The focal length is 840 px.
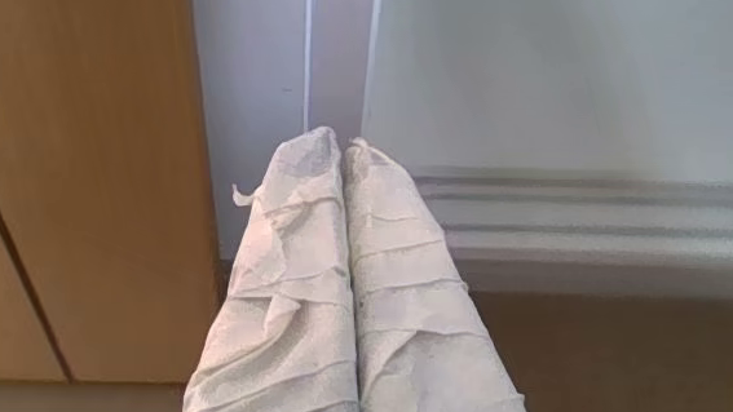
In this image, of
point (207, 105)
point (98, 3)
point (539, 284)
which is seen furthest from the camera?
point (539, 284)

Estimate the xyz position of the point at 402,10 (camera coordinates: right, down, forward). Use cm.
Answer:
(4.3, -24.6, 106.9)

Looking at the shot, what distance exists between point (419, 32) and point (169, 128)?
57.2cm

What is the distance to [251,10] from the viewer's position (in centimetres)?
61.1

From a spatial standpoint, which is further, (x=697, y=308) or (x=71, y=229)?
(x=697, y=308)

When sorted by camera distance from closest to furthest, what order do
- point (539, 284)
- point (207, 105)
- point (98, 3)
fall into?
point (98, 3) < point (207, 105) < point (539, 284)

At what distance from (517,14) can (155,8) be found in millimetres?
707

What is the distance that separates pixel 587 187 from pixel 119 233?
52.8 centimetres

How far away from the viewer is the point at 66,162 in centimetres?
55.4

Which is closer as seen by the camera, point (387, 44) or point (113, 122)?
point (113, 122)

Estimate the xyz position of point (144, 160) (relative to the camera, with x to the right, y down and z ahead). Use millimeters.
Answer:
(-152, -31, 559)

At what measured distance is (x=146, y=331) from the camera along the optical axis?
2.397 ft

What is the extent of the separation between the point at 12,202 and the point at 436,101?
1.770 feet

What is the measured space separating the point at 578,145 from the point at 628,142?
5.7cm

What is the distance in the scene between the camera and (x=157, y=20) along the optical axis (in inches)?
18.41

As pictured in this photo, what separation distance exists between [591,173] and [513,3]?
0.904ft

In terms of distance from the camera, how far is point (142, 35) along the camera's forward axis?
475mm

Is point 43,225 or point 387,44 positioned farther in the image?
point 387,44

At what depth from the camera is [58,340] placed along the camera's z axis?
0.733m

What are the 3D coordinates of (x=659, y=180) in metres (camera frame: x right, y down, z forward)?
(0.310, -0.028, 0.949)

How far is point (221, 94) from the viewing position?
2.201 ft

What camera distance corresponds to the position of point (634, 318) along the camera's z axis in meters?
0.918

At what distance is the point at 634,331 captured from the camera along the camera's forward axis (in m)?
0.906
